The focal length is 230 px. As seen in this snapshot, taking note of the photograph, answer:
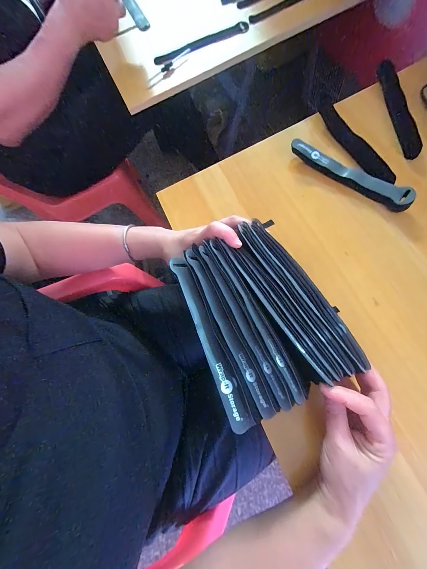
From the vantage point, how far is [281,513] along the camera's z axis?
226 millimetres

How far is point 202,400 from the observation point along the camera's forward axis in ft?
1.249

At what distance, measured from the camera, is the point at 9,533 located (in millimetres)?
240

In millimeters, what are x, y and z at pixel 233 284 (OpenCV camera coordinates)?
(26, 2, 265)

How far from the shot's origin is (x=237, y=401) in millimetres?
230

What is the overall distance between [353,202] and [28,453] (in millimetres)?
545

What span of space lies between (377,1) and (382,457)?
0.900 m

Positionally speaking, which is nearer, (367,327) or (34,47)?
(367,327)

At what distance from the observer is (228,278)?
0.266 m

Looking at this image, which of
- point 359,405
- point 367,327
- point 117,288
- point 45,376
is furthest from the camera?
point 117,288

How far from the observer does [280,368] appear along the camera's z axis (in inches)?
8.73

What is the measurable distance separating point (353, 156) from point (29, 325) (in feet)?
1.835

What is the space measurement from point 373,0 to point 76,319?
2.988 ft

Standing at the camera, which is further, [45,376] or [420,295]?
[45,376]

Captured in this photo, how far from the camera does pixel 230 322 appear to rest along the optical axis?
25.2cm

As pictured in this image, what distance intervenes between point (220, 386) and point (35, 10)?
0.896 metres

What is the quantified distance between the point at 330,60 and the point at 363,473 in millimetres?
880

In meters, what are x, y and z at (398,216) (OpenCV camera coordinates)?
(0.281, -0.101, 0.320)

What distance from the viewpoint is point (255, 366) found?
0.232m

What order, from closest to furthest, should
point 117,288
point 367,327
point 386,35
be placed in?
point 367,327, point 117,288, point 386,35

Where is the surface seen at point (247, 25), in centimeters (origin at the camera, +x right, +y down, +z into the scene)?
(7.9, -54.3, 48.6)

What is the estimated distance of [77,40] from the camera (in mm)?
509

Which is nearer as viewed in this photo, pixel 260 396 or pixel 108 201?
pixel 260 396
